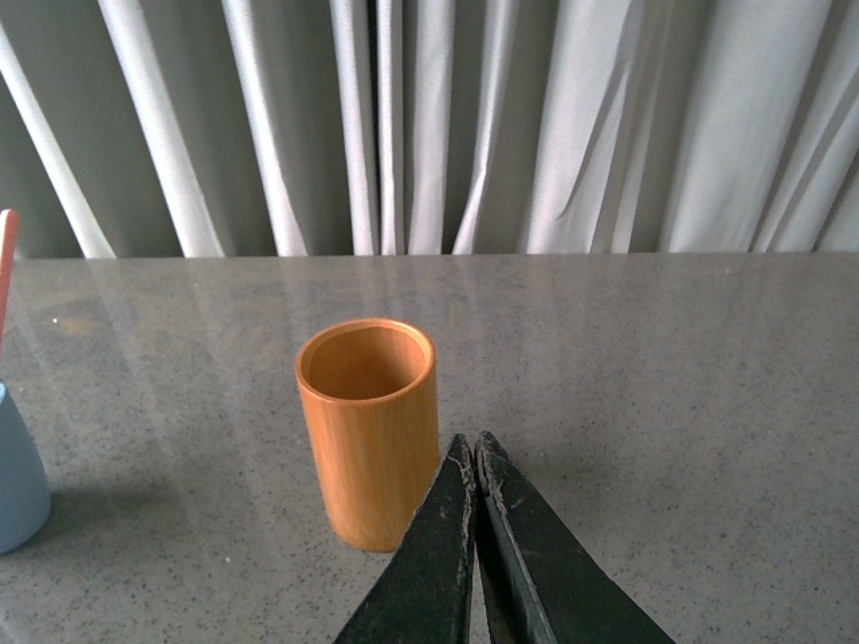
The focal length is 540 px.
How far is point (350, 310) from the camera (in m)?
0.593
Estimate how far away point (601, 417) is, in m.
0.446
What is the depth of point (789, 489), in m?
0.382
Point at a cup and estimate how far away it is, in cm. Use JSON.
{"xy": [365, 372], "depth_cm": 35.3}
